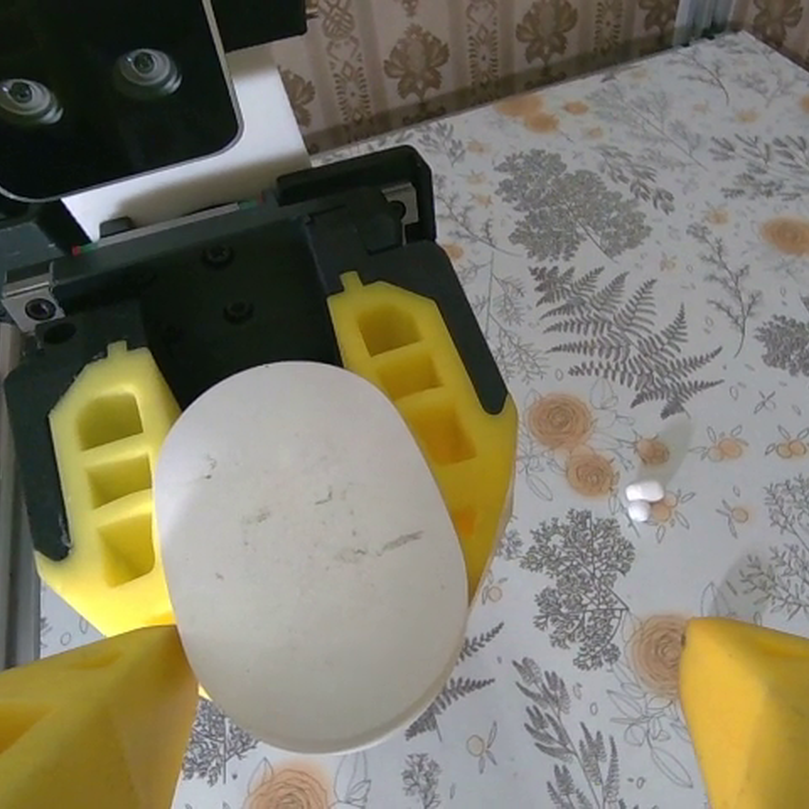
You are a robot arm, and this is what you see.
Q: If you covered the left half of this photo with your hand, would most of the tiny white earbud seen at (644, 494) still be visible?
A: yes
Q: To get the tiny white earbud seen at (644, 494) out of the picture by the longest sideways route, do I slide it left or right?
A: left
